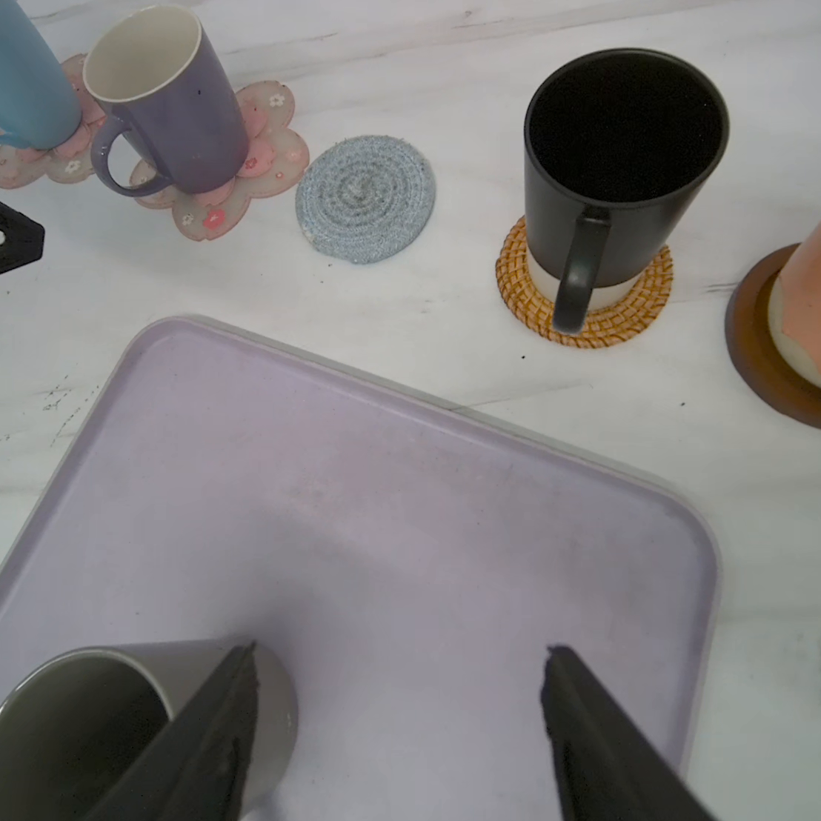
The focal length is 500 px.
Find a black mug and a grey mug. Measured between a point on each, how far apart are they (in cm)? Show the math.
Black mug: at (625, 121), depth ≈ 26.6 cm
Grey mug: at (180, 112), depth ≈ 33.7 cm
Offset in the image plane ≈ 27.2 cm
Depth offset = 33.7 - 26.6 = 7.1 cm
Straight-line distance = √(offset in the image plane² + depth offset²) = √(27.2² + 7.1²) = 28.1 cm
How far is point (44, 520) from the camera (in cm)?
32.1
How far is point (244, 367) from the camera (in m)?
0.339
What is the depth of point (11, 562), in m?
0.310
